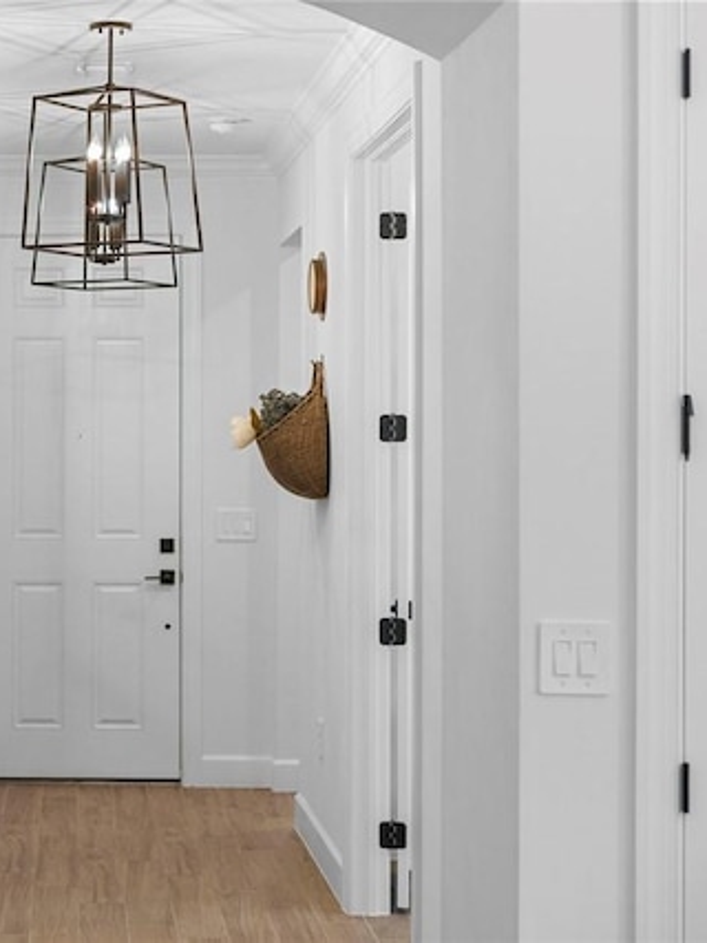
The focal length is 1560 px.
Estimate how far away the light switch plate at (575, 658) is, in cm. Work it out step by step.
Opposite edges: (575, 621), (575, 696)
Actual span ≈ 12.1 cm
Span in the image = 696 - 621 = 75 px
Distance from the camera = focal length × actual span / span in the image = 1560 × 12.1 / 75 = 251.7 cm
